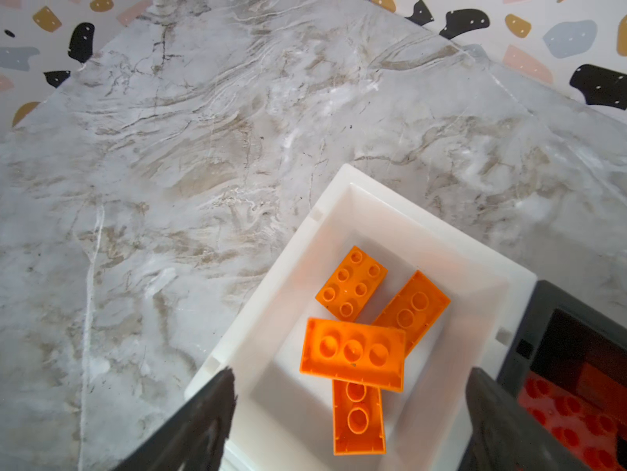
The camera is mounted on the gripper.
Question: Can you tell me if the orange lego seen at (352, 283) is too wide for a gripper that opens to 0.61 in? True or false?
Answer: True

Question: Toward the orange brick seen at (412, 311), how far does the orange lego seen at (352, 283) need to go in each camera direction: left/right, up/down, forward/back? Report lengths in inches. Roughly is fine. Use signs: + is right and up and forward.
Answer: +2, -1, +0

